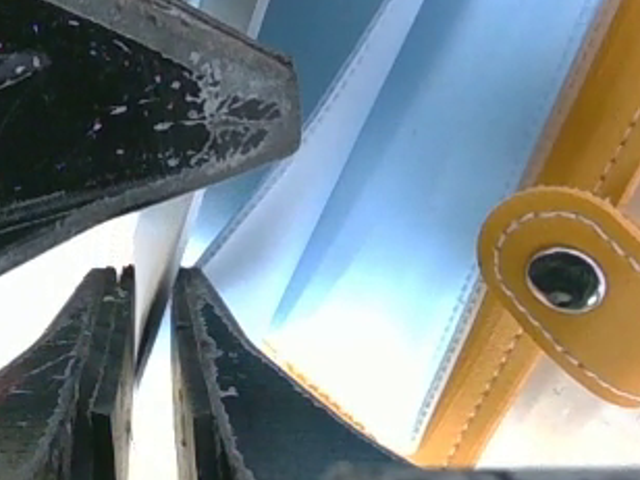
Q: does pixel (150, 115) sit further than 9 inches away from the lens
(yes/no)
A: No.
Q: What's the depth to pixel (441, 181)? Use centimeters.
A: Approx. 16.3 centimeters.
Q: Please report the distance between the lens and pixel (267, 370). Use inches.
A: Approx. 4.0 inches.
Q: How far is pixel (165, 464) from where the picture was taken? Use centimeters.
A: Approx. 22.2 centimeters.
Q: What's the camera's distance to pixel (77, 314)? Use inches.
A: Approx. 4.5 inches.
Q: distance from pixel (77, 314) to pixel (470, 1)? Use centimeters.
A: Approx. 8.3 centimeters.
